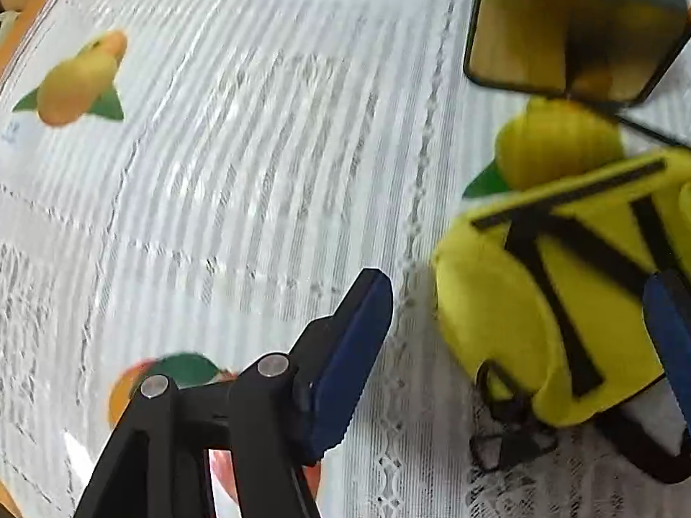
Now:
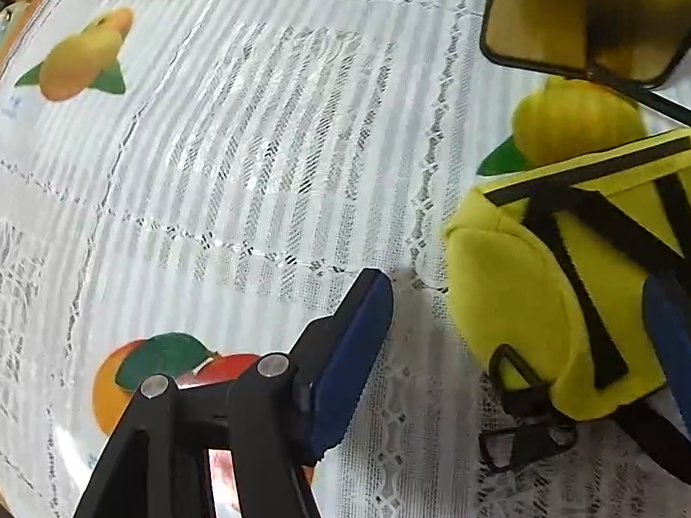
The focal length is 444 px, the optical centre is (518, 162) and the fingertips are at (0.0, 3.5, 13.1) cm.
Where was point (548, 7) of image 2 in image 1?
[530, 34]
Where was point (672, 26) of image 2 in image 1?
[650, 48]
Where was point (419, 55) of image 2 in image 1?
[406, 78]
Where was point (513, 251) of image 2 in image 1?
[495, 275]
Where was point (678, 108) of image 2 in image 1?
[655, 128]
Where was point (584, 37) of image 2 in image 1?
[564, 61]
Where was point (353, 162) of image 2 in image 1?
[346, 188]
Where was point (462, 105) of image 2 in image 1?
[448, 129]
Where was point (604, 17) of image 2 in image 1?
[584, 41]
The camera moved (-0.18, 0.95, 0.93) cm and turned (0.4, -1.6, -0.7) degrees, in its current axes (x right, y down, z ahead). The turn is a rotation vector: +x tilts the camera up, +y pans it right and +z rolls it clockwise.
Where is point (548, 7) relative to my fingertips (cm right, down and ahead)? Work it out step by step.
Same point in image 1: (530, 34)
Lens distortion: too large to triangulate
Depth by eye ≈ 15.0 cm
Right of the camera ≈ 1.1 cm
Down from the camera ≈ -5.5 cm
From the fingertips = (right, down, depth) - fingertips = (1.1, -5.5, 15.0) - (0.0, 3.5, 13.1) = (1.1, -9.0, 1.9) cm
Would the fingertips close on that exact spot? no
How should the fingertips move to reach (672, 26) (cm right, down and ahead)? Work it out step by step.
Same point in image 1: (650, 48)
Lens distortion: too large to triangulate
Depth by eye ≈ 15.2 cm
Right of the camera ≈ 5.7 cm
Down from the camera ≈ -5.0 cm
From the fingertips = (right, down, depth) - fingertips = (5.7, -5.0, 15.2) - (0.0, 3.5, 13.1) = (5.7, -8.5, 2.1) cm
Would the fingertips close on that exact spot? no
